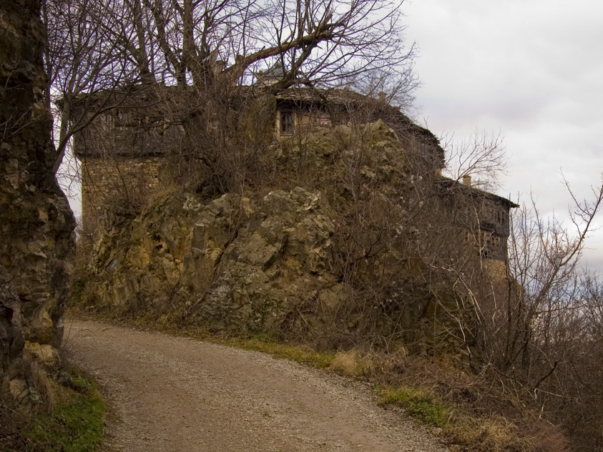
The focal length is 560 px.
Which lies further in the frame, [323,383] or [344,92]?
[344,92]

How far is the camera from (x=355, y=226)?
13.3m

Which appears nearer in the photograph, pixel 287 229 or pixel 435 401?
pixel 435 401

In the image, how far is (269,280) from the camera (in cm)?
1272

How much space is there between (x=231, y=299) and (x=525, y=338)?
6153 millimetres

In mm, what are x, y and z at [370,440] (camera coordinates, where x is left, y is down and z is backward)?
(-855, 2648, -6861)

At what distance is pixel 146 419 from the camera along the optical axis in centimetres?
700

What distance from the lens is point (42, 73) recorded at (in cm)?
728

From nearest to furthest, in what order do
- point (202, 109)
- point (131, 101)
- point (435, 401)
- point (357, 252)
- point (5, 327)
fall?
point (5, 327), point (435, 401), point (131, 101), point (357, 252), point (202, 109)

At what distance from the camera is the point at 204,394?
8083mm

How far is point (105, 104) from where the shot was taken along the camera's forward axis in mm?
9603

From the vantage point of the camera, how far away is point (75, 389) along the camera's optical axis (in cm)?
736

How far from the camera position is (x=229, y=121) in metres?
15.9

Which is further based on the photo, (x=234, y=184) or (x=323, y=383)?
(x=234, y=184)

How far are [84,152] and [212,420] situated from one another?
30.1 feet

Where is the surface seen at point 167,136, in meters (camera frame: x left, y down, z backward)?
(4.12, -2.74, -17.15)

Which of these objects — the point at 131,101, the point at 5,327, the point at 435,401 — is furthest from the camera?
the point at 131,101

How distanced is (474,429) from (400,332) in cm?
452

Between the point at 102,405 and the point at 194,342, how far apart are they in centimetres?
438

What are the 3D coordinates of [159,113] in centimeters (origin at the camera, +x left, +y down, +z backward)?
(400, -318, -1572)

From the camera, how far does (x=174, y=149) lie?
1670 cm

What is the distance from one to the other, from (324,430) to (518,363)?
17.2 ft

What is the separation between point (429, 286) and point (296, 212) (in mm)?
3654
